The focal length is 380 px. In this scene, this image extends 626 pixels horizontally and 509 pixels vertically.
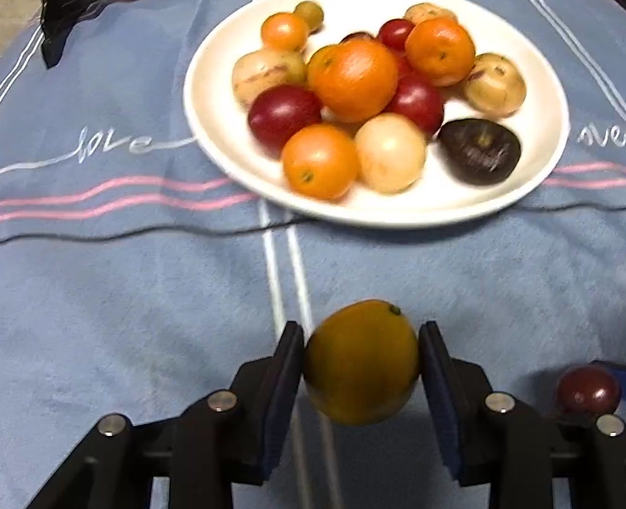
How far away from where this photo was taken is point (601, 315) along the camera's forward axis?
6.53 inches

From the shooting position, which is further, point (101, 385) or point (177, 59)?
point (177, 59)

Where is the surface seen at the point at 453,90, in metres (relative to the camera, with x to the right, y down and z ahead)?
(0.098, -0.116, 0.235)

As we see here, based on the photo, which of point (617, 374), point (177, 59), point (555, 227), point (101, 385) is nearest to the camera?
point (617, 374)

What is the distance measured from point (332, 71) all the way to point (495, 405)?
16.3 centimetres

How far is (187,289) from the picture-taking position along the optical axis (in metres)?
0.186

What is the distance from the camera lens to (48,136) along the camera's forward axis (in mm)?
244

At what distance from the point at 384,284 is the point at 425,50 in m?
0.142

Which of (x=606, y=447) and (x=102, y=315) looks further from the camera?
(x=102, y=315)

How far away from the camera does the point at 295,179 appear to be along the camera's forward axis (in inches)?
6.65

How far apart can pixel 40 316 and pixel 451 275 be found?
236 mm

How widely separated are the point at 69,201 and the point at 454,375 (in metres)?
0.245

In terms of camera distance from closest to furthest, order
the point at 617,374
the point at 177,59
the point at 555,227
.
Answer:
the point at 617,374
the point at 555,227
the point at 177,59

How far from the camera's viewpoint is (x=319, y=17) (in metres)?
0.258

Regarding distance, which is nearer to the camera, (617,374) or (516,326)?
(617,374)

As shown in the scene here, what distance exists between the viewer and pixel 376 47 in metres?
0.172

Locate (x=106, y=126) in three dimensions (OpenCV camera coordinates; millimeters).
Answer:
(-154, -90, 236)

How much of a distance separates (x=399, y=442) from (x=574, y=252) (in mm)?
146

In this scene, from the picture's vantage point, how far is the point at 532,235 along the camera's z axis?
189 mm

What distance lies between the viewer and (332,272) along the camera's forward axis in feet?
0.629

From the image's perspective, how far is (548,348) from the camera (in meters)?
0.164

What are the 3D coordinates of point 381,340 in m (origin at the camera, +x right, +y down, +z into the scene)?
(0.019, 0.025, 0.106)
